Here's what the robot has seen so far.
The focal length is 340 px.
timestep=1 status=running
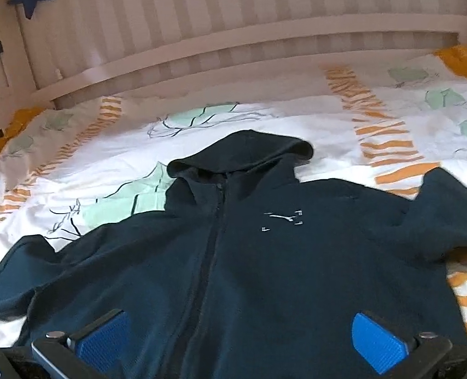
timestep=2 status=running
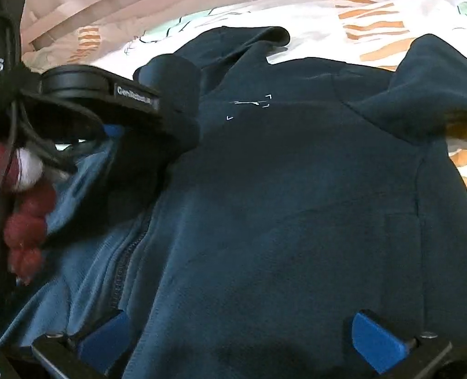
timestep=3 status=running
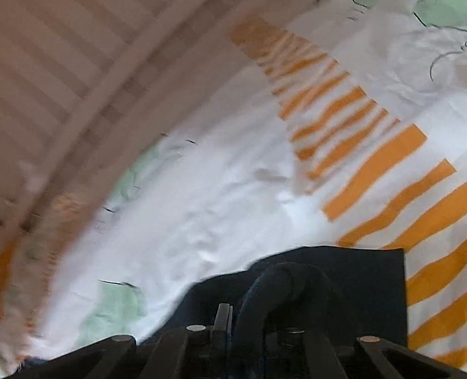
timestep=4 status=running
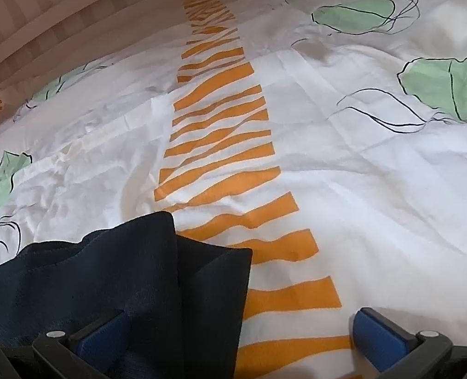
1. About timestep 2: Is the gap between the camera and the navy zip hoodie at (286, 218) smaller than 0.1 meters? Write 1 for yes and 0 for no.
0
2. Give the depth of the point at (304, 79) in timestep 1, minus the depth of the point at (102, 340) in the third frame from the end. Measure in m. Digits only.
0.957
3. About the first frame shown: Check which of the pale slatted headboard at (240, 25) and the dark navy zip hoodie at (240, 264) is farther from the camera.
pale slatted headboard
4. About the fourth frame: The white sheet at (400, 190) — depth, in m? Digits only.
0.168
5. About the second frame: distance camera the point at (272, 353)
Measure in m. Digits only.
0.149
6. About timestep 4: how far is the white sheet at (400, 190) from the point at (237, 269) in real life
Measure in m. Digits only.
0.096
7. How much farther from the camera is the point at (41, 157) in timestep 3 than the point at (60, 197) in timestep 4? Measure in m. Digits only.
0.850
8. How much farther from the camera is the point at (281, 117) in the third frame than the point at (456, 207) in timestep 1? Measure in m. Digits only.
0.124
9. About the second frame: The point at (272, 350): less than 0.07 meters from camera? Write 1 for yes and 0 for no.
0
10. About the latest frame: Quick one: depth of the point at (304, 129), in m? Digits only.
0.255
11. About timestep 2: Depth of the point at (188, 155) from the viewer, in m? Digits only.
0.315
